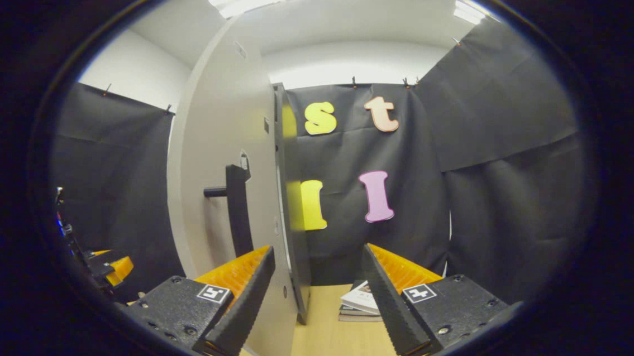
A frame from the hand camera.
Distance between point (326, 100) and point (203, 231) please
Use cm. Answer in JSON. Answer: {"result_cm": 111.3}
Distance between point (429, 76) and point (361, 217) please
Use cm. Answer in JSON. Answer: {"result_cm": 102.3}
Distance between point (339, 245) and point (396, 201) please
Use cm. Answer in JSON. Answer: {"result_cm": 40.5}
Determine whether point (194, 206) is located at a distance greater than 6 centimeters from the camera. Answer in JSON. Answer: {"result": true}
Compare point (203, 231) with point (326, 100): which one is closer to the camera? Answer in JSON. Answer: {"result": "point (203, 231)"}
